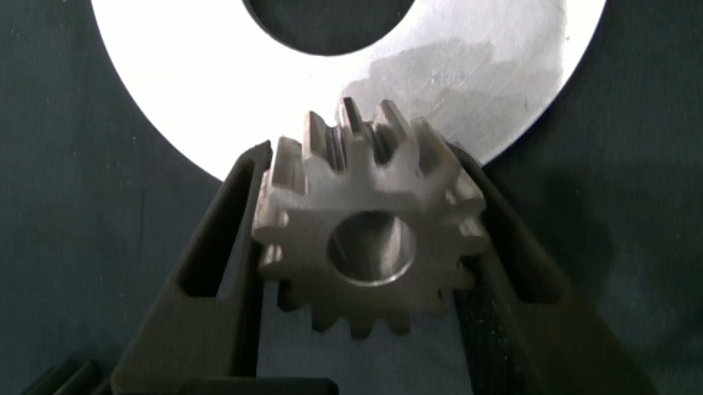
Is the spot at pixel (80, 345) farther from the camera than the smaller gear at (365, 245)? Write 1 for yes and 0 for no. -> 1
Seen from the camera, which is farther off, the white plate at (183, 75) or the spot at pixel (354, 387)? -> The spot at pixel (354, 387)
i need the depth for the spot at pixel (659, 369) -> 14.1 cm
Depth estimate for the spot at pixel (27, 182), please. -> 14.2 cm
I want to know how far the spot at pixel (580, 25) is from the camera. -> 11.1 cm
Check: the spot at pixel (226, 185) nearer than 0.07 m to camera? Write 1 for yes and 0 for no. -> 0
